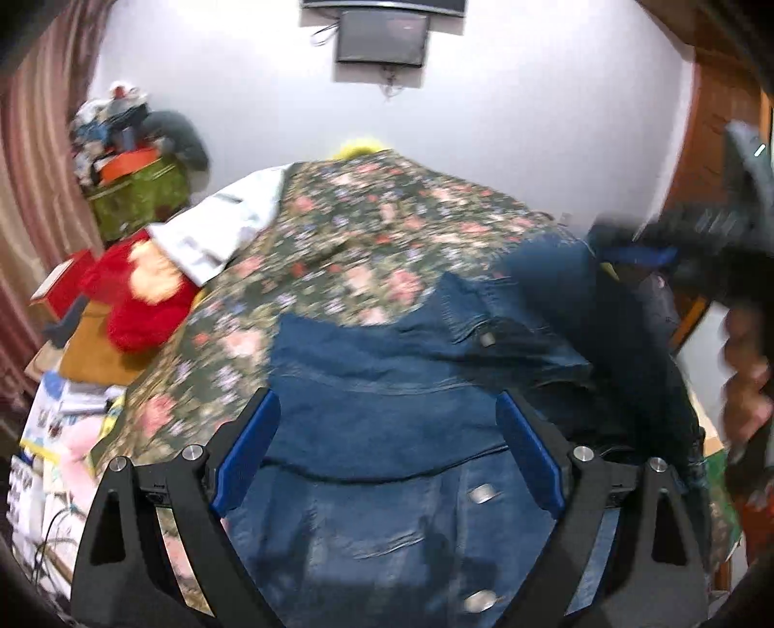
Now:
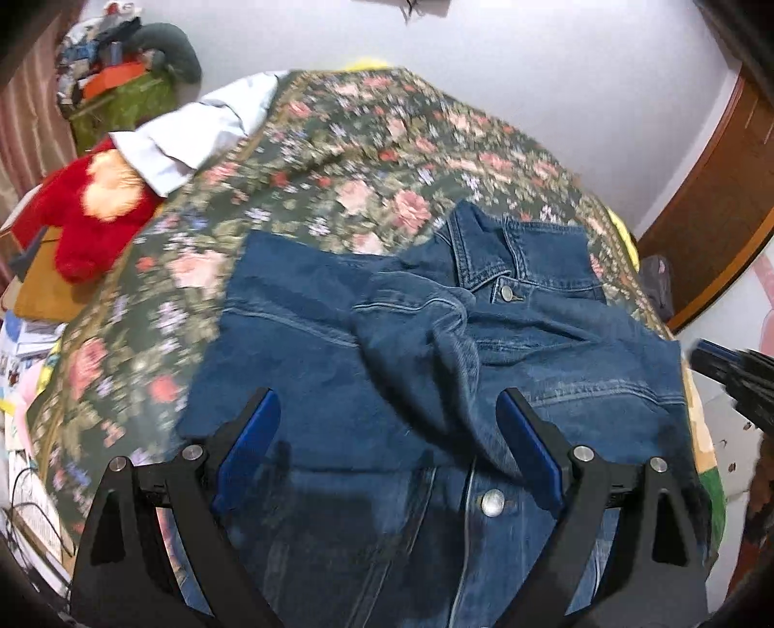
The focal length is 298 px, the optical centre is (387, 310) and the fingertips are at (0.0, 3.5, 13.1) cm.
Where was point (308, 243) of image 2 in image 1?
[326, 320]
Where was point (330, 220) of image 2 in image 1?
[341, 301]
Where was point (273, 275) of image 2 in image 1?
[303, 345]
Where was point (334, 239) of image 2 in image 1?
[346, 316]
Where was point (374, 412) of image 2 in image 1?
[387, 436]
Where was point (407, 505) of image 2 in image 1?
[419, 503]
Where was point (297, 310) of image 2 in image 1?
[324, 369]
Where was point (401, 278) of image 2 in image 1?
[401, 338]
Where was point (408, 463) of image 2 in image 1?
[417, 472]
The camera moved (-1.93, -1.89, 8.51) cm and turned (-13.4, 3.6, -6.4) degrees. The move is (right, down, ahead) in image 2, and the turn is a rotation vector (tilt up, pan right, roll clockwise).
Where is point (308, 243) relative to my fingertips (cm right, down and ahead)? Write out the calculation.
Same point in image 1: (326, 320)
Lens distortion: small
Without the rotation = (326, 320) rotated by (13.4, -3.6, 6.4) degrees = (308, 241)
Disparity in y = 241 - 243 = -2 px, too small to triangulate
Depth by eye: about 30.6 cm
Right of the camera: about -8.5 cm
Down from the camera: about -7.2 cm
Offset = (right, down, depth) - fingertips = (-8.5, -7.2, 30.6) - (0.0, 3.5, 13.1) = (-8.5, -10.7, 17.5) cm
Between the fingers? no
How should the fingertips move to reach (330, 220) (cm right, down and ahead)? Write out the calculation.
Same point in image 1: (341, 301)
Lens distortion: small
Without the rotation = (341, 301) rotated by (13.4, -3.6, 6.4) degrees = (325, 222)
Disparity in x = 325 - 330 = -5 px, too small to triangulate
Depth by eye: about 32.8 cm
Right of the camera: about -6.6 cm
Down from the camera: about -10.5 cm
Offset = (right, down, depth) - fingertips = (-6.6, -10.5, 32.8) - (0.0, 3.5, 13.1) = (-6.6, -14.0, 19.7) cm
Between the fingers? no
